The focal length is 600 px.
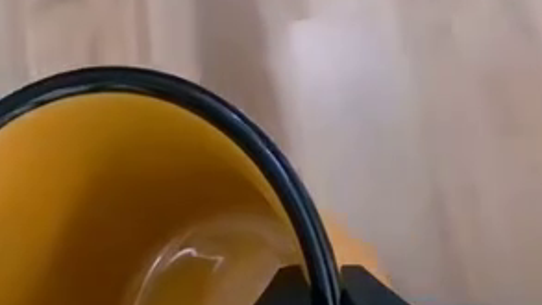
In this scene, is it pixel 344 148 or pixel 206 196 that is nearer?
pixel 206 196

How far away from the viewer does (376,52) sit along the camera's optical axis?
337 millimetres

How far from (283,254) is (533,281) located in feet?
0.615

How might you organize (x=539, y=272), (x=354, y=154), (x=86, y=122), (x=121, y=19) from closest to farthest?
(x=86, y=122) → (x=539, y=272) → (x=354, y=154) → (x=121, y=19)

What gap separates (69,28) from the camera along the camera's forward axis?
1.306ft

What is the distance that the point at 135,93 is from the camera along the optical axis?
0.111m

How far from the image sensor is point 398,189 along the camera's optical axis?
312 mm

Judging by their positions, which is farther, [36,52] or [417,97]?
[36,52]

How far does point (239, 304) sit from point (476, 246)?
183 mm

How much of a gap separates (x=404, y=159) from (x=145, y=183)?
0.202 m

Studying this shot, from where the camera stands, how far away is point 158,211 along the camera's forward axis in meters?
0.148

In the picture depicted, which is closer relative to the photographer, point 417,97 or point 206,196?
point 206,196

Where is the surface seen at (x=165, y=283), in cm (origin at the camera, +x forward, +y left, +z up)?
(15.4, 2.7, -3.4)

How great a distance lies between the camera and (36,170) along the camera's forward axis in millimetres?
129

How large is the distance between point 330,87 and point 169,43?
0.349 feet

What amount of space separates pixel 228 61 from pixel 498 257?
0.185m

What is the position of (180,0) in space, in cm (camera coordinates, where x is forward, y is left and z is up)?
(38.1, 5.6, 9.4)

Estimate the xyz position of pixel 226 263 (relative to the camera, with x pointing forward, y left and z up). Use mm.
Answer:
(151, 11, -28)

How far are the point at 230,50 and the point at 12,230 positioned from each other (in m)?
0.245

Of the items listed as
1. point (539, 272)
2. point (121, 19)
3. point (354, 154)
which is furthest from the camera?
point (121, 19)

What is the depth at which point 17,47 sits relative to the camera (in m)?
0.405

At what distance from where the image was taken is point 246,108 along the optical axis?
34.8cm

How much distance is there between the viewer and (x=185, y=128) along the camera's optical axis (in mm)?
116
